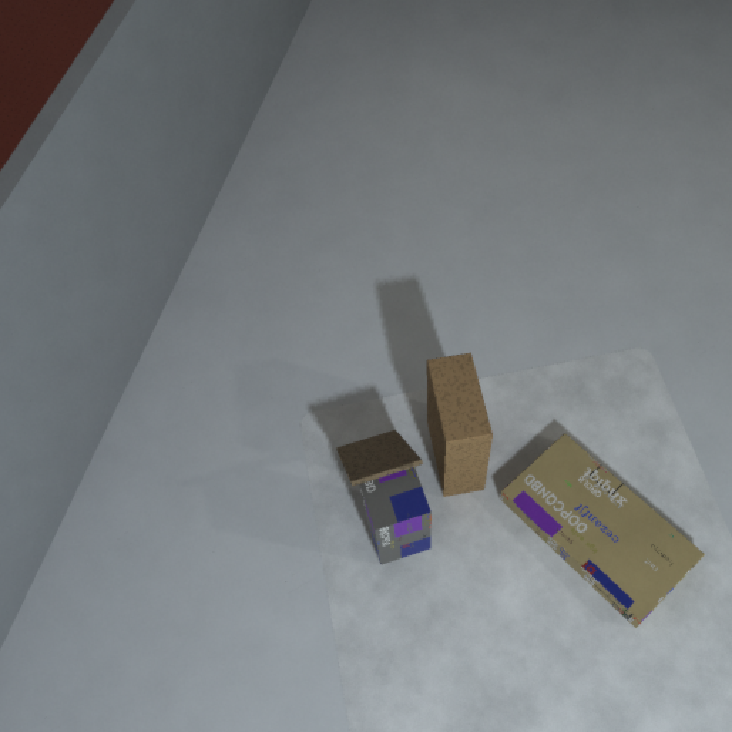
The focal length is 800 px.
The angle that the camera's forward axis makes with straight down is 31 deg.
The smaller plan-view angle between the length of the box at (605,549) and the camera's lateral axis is 49 deg.
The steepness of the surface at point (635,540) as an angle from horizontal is 0 deg.
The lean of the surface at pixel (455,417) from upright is 90 deg.
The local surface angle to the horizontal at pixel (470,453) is 90 deg.
